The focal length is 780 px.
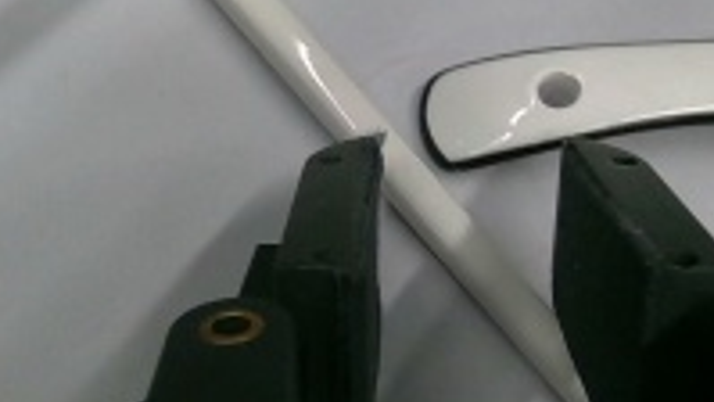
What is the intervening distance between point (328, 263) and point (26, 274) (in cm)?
6.0

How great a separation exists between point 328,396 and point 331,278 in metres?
0.011

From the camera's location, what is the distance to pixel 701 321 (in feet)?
0.228

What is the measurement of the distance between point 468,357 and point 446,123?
0.114ft

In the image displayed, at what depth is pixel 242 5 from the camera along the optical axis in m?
0.128

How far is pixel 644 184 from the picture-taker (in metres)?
0.083

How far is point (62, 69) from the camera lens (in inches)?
4.82

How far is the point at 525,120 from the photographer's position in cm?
11.4

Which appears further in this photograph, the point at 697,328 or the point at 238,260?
the point at 238,260

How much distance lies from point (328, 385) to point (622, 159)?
43 millimetres

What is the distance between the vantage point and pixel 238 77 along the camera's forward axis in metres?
0.124

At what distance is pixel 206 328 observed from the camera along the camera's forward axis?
2.63 inches

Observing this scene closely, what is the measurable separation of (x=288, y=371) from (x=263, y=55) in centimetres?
7.4

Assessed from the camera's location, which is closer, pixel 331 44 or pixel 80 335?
pixel 80 335

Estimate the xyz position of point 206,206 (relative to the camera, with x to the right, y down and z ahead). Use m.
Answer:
(-0.022, 0.001, 0.116)

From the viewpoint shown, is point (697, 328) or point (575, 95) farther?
point (575, 95)

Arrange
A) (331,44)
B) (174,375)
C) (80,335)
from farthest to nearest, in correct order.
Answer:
1. (331,44)
2. (80,335)
3. (174,375)

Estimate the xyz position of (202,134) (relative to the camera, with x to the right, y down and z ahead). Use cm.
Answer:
(-2.3, -1.0, 12.0)

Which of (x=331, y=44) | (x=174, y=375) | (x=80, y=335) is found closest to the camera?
(x=174, y=375)

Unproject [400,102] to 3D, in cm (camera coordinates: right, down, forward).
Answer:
(0.7, -1.6, 12.5)

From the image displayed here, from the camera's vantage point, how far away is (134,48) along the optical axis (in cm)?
12.5

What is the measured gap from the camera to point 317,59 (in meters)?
0.125

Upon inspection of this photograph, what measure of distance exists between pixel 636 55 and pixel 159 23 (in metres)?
0.076
